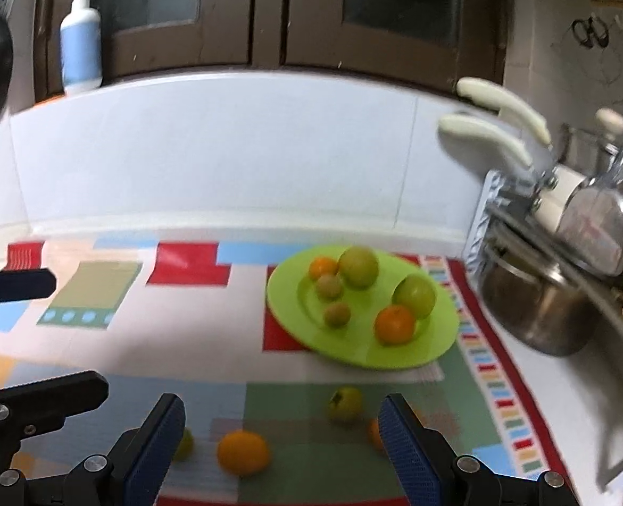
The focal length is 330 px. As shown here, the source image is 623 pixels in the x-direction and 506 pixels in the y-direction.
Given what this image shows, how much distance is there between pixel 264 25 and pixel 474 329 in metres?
0.49

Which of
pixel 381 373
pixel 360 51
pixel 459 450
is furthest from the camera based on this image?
pixel 360 51

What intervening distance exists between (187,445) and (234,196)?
328 millimetres

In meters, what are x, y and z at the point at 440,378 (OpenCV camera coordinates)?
(0.129, 0.118, 0.288)

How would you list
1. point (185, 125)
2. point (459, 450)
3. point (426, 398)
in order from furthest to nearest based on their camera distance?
point (185, 125), point (426, 398), point (459, 450)

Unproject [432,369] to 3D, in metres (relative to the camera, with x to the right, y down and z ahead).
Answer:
(0.123, 0.112, 0.298)

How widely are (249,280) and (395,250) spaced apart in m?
0.22

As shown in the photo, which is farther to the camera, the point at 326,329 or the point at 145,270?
the point at 145,270

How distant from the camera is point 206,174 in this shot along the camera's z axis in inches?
16.41

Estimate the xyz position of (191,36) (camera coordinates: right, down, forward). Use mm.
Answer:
(-159, -322, 376)

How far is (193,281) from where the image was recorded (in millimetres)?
386

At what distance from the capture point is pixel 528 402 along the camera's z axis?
263mm

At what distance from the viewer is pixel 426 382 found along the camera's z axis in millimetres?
282

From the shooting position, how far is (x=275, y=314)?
0.32 meters

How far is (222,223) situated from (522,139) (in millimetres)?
480

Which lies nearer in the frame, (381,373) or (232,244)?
(381,373)

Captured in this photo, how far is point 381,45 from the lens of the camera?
40.9 centimetres

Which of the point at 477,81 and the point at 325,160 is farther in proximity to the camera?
the point at 325,160

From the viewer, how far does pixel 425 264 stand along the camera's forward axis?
1.503ft

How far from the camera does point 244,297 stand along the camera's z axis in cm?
37.0

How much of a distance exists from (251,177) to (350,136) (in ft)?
0.46

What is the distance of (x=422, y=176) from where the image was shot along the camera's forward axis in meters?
0.45

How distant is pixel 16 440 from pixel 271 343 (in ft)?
0.84
